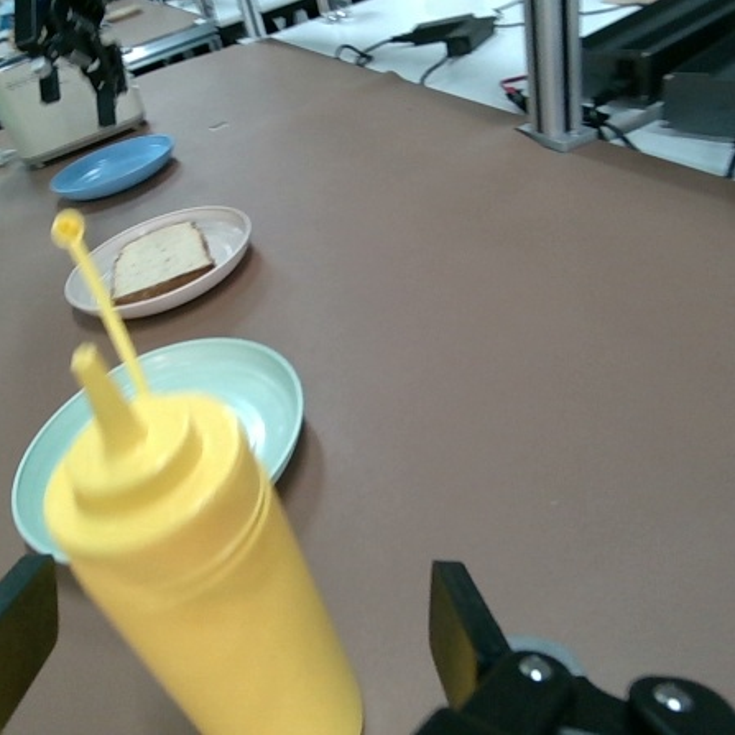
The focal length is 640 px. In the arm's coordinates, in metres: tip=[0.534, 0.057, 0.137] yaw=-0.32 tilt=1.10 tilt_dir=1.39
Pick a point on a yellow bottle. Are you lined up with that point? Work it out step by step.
Yellow bottle: at (198, 589)
Spot straight below the gripper: (250, 574)
Gap right in the picture ≈ -0.012 m
Gap up in the picture ≈ -0.004 m
Picture right, in the arm's axes = (cos(yaw), sin(yaw)) = (cos(-0.32), sin(-0.32)) = (0.949, -0.315)
Picture up, in the arm's axes = (-sin(yaw), cos(yaw)) = (0.315, 0.949)
Move = gap right * picture right + gap up * picture up = -0.012 * (0.949, -0.315) + (-0.004) * (0.315, 0.949) = (-0.013, 0.000) m
New position = tip + move = (0.534, 0.057) + (-0.013, 0.000) = (0.521, 0.057) m
Length of the move = sqrt((-0.013)^2 + 0.000^2) = 0.013 m
Lined up (within 0.02 m)? 0.013 < 0.02, so yes
